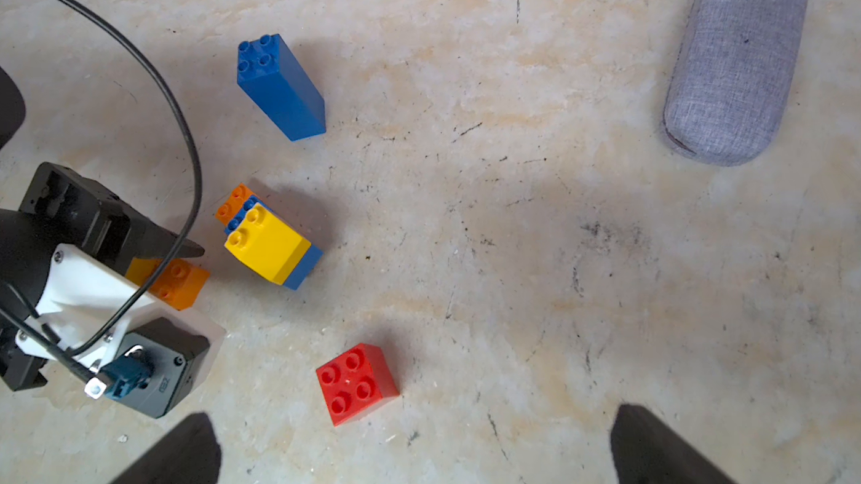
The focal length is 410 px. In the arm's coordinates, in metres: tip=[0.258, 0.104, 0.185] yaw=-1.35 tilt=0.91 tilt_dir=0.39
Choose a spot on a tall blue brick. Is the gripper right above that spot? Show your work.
Tall blue brick: pixel (281, 87)
Going straight down, the gripper lands at: (475, 425)
Gap right in the picture ≈ -0.120 m
Gap up in the picture ≈ 0.203 m
Picture right, in the arm's axes = (cos(yaw), sin(yaw)) = (cos(-1.35), sin(-1.35)) = (0.219, -0.976)
Picture up, in the arm's axes = (-sin(yaw), cos(yaw)) = (0.976, 0.219)
Move = gap right × picture right + gap up × picture up = -0.120 × (0.219, -0.976) + 0.203 × (0.976, 0.219) = (0.172, 0.162) m
Goal = tip + move = (0.258, 0.104) + (0.172, 0.162) = (0.430, 0.266) m
Distance to move = √(0.172² + 0.162²) = 0.236 m
Lined up (within 0.02 m)? 0.236 ≥ 0.02, so no
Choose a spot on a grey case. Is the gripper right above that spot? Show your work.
Grey case: pixel (738, 50)
Going straight down, the gripper lands at: (475, 425)
Gap right in the picture ≈ 0.177 m
Gap up in the picture ≈ 0.197 m
Picture right, in the arm's axes = (cos(yaw), sin(yaw)) = (cos(-1.35), sin(-1.35)) = (0.219, -0.976)
Picture up, in the arm's axes = (-sin(yaw), cos(yaw)) = (0.976, 0.219)
Move = gap right × picture right + gap up × picture up = 0.177 × (0.219, -0.976) + 0.197 × (0.976, 0.219) = (0.231, -0.130) m
Goal = tip + move = (0.258, 0.104) + (0.231, -0.130) = (0.489, -0.026) m
Distance to move = √(0.231² + (-0.130)²) = 0.265 m
Lined up (within 0.02 m)? 0.265 ≥ 0.02, so no
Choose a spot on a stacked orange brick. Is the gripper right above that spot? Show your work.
Stacked orange brick: pixel (233, 202)
Going straight down, the gripper lands at: (475, 425)
Gap right in the picture ≈ -0.176 m
Gap up in the picture ≈ 0.144 m
Picture right, in the arm's axes = (cos(yaw), sin(yaw)) = (cos(-1.35), sin(-1.35)) = (0.219, -0.976)
Picture up, in the arm's axes = (-sin(yaw), cos(yaw)) = (0.976, 0.219)
Move = gap right × picture right + gap up × picture up = -0.176 × (0.219, -0.976) + 0.144 × (0.976, 0.219) = (0.102, 0.203) m
Goal = tip + move = (0.258, 0.104) + (0.102, 0.203) = (0.360, 0.307) m
Distance to move = √(0.102² + 0.203²) = 0.227 m
Lined up (within 0.02 m)? 0.227 ≥ 0.02, so no
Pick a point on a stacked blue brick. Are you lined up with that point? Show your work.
Stacked blue brick: pixel (306, 264)
Going straight down, the gripper lands at: (475, 425)
Gap right in the picture ≈ -0.107 m
Gap up in the picture ≈ 0.093 m
Picture right, in the arm's axes = (cos(yaw), sin(yaw)) = (cos(-1.35), sin(-1.35)) = (0.219, -0.976)
Picture up, in the arm's axes = (-sin(yaw), cos(yaw)) = (0.976, 0.219)
Move = gap right × picture right + gap up × picture up = -0.107 × (0.219, -0.976) + 0.093 × (0.976, 0.219) = (0.067, 0.125) m
Goal = tip + move = (0.258, 0.104) + (0.067, 0.125) = (0.325, 0.229) m
Distance to move = √(0.067² + 0.125²) = 0.142 m
Lined up (within 0.02 m)? 0.142 ≥ 0.02, so no
